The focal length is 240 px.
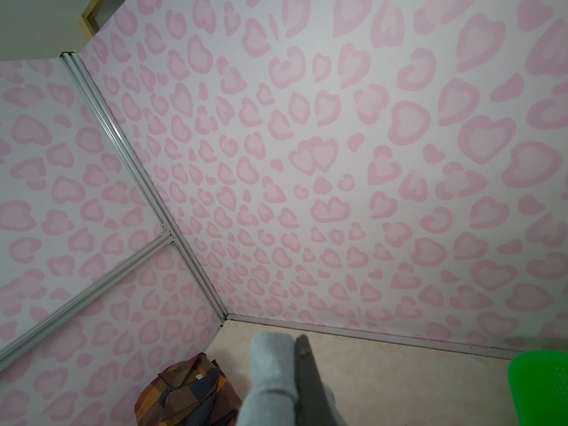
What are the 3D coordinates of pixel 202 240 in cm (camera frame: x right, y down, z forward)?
(-28.8, 9.3, 86.1)

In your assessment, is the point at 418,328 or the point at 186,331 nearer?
the point at 418,328

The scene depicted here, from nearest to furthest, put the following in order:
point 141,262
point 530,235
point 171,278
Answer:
1. point 530,235
2. point 141,262
3. point 171,278

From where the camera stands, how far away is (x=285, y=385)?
0.07 metres

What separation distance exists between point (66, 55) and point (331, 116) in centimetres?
75.8

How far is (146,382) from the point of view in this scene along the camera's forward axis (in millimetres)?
775

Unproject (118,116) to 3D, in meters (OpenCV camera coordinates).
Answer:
(-0.507, -0.276, 0.748)

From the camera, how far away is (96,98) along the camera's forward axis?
2.372 feet

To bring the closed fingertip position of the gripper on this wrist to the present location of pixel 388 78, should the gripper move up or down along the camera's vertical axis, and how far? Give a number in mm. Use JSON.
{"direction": "up", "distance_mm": 268}

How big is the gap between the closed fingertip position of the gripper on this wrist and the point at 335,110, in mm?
457

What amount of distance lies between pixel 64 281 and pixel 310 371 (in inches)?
32.68

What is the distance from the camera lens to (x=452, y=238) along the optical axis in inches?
18.60

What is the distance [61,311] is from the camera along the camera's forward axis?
61.2 cm

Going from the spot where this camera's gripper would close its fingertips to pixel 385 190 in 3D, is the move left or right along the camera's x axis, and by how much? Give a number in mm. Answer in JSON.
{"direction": "right", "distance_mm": 211}

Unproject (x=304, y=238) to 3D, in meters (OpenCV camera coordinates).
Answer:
(0.056, 0.067, 0.651)

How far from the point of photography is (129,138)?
774 millimetres

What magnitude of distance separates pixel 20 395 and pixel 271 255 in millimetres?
650

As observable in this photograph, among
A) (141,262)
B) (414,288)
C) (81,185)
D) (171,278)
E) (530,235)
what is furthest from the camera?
(171,278)

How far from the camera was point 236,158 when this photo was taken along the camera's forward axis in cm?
63.4

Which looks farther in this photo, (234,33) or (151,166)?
(151,166)

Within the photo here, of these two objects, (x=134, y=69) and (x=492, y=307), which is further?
(x=134, y=69)

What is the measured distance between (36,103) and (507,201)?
3.562ft

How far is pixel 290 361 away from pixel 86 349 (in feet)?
2.81

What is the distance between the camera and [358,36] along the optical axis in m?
0.40

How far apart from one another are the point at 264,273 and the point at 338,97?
21.48 inches

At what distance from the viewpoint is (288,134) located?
1.764ft

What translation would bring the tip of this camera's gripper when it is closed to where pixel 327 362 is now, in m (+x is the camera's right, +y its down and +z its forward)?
(0.117, 0.334, 0.553)
